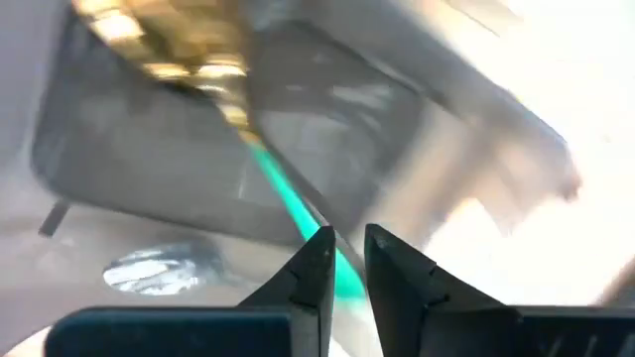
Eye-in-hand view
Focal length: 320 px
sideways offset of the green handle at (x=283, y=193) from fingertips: Left by 31 millimeters.
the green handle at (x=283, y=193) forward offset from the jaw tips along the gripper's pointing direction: 73 millimeters.
